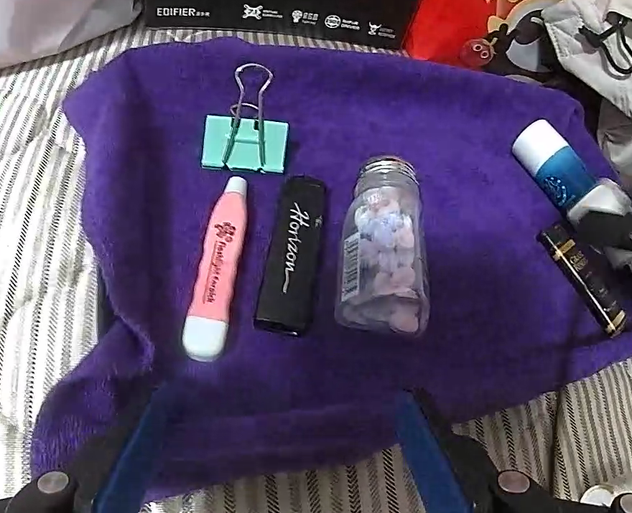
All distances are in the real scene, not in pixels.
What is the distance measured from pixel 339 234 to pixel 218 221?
60 mm

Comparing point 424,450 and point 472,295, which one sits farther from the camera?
point 472,295

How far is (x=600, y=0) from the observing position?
241mm

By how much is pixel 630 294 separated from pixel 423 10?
0.266 metres

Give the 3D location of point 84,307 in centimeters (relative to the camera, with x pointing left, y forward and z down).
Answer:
(9.9, 16.9, 2.1)

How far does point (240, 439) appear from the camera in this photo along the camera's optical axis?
123 mm

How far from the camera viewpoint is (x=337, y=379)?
6.84 inches

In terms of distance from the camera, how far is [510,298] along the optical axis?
22.0cm

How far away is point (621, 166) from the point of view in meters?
0.323

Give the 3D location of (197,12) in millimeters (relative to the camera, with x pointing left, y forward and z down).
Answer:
(85, 289, -186)

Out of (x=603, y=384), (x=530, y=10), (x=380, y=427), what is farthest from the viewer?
(x=530, y=10)

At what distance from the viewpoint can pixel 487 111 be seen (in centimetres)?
29.9

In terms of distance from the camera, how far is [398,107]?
0.279m

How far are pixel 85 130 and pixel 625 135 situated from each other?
410 mm

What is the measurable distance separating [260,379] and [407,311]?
2.56 inches

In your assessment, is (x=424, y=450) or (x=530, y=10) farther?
(x=530, y=10)

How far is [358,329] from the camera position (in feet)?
0.619

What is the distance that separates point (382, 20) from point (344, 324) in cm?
26.5

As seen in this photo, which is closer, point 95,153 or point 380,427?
point 380,427

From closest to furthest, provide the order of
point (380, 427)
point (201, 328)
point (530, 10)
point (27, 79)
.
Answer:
point (380, 427) → point (201, 328) → point (27, 79) → point (530, 10)

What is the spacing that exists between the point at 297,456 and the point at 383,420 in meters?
0.031

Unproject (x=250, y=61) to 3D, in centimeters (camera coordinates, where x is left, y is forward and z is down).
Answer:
(3.6, 23.6, -11.4)

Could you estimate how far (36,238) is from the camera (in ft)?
0.590
